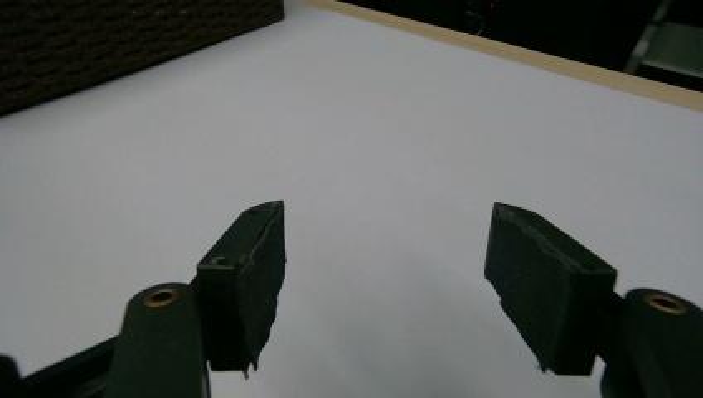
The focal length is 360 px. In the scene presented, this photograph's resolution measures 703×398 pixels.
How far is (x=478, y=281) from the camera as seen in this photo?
20.0 centimetres

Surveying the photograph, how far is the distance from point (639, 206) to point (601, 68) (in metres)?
0.266

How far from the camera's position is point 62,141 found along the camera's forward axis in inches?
12.05

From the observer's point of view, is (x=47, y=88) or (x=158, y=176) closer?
(x=158, y=176)

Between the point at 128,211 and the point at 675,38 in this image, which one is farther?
the point at 675,38

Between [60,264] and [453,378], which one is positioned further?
[60,264]

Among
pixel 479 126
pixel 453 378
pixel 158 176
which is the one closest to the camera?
pixel 453 378

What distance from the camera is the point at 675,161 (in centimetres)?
26.7

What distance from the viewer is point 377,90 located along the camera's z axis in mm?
355

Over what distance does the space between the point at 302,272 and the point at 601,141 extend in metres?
0.257

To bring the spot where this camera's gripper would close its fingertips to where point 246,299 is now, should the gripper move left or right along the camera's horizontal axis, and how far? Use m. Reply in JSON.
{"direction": "left", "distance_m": 0.029}

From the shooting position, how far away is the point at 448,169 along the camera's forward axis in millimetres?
268

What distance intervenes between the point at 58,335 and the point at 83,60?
28.6cm

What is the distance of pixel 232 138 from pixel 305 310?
175 millimetres

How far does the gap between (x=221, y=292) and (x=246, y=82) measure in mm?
347

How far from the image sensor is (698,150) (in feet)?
0.903

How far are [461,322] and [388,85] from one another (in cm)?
25.2

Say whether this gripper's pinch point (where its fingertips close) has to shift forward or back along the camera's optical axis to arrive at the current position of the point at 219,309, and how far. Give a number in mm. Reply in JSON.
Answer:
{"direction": "back", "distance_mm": 43}

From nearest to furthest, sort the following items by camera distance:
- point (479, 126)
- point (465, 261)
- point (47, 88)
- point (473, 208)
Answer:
point (465, 261)
point (473, 208)
point (479, 126)
point (47, 88)

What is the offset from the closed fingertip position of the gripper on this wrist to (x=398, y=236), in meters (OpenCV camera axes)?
(0.021, 0.017, 0.113)

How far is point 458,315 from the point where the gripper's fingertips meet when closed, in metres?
0.103

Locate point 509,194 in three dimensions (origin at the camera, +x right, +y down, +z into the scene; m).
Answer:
(0.110, -0.003, 0.249)

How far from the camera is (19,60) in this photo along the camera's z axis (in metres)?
0.319

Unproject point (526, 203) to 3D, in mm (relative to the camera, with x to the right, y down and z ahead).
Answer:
(118, 3, 242)

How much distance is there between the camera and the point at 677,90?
1.261ft

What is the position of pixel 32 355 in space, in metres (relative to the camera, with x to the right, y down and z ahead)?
(-0.157, 0.078, 0.177)

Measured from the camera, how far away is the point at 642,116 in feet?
1.017
